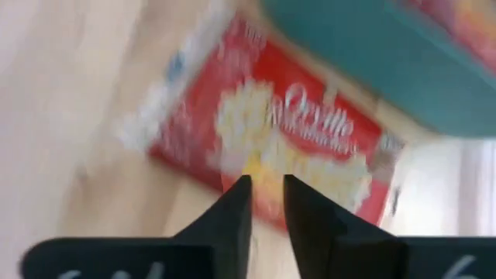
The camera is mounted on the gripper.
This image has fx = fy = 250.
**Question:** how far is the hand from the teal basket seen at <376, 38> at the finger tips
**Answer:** 0.109 metres

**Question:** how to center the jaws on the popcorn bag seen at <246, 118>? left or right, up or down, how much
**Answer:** left: 0.010 metres / up: 0.015 metres

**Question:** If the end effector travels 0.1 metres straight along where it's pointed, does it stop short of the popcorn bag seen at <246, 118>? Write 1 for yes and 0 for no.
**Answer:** 0

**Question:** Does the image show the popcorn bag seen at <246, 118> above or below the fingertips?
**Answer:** above

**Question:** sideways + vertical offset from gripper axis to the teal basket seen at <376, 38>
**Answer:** right: 0.066 metres / up: 0.061 metres

